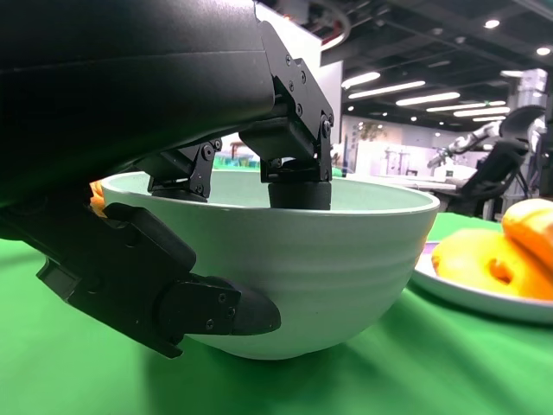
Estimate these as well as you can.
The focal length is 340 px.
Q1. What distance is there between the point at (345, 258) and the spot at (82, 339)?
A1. about 19.4 cm

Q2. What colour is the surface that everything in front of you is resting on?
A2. It is bright green.

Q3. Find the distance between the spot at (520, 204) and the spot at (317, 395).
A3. about 28.4 cm

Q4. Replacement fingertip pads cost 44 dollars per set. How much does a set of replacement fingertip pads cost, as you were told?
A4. 44 dollars per set.

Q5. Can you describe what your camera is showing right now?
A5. My black gripper fingers are around the side of a pale bowl on a green surface, with a plate of yellow and orange food-like items to the right and a large indoor space behind.

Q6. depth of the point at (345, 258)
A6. about 11.2 cm

